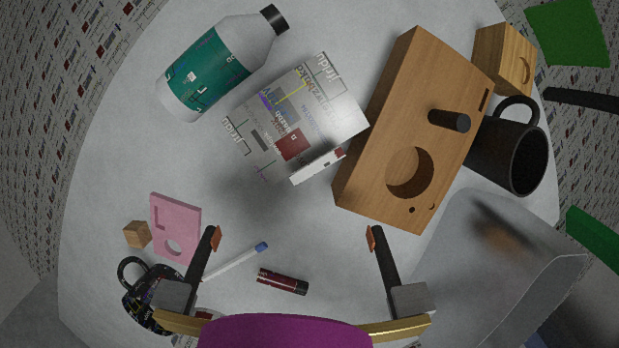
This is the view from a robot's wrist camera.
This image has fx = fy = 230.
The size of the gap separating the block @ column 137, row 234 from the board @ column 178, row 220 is 0.5 centimetres.
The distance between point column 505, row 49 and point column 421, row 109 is 12.8 centimetres.
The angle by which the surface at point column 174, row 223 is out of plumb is 90°.
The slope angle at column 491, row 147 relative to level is 90°.
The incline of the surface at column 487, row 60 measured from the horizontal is 90°.
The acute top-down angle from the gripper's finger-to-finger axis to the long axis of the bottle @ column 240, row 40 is 34°.
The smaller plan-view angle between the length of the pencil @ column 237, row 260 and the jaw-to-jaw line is 35°.
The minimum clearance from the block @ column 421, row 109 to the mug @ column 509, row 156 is 0.7 centimetres.
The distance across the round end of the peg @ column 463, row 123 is 1.5 centimetres.
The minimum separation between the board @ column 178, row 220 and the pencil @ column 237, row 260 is 1.5 centimetres.
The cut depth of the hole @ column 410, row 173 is 3.5 centimetres.
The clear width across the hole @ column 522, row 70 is 3.1 centimetres.
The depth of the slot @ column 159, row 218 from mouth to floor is 0.8 centimetres.
